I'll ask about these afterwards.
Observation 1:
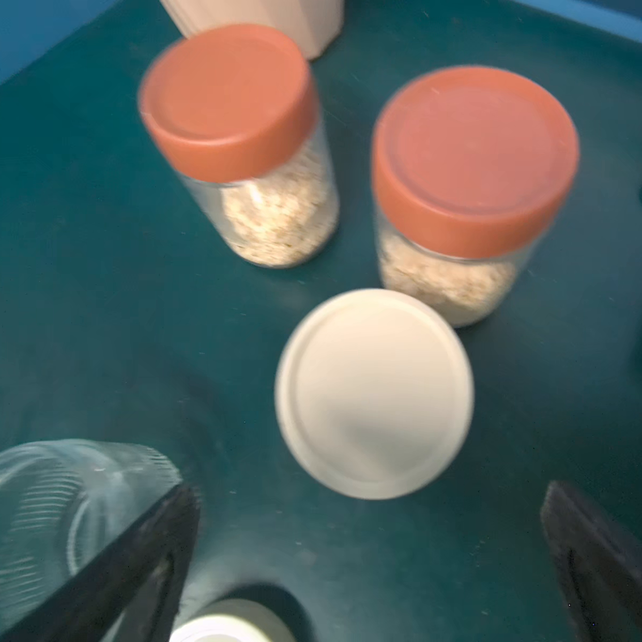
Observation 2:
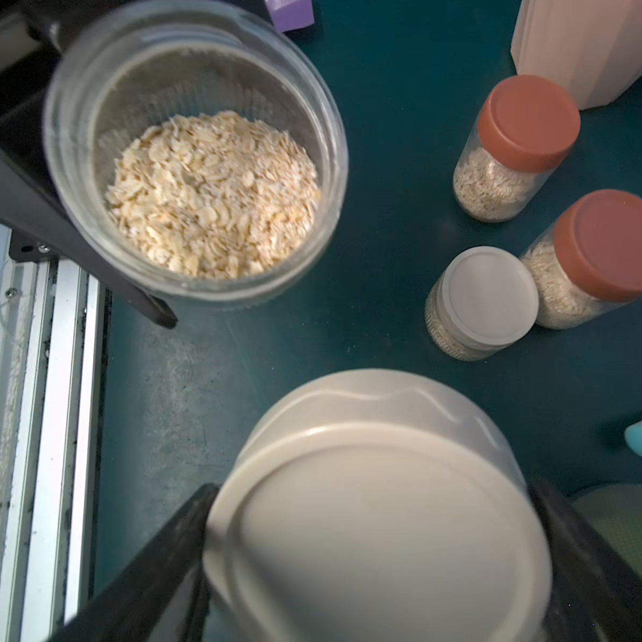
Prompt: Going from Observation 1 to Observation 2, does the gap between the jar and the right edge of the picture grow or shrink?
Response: shrink

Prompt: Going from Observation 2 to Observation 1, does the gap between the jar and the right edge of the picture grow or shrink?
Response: grow

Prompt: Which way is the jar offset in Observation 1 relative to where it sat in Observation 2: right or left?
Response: left

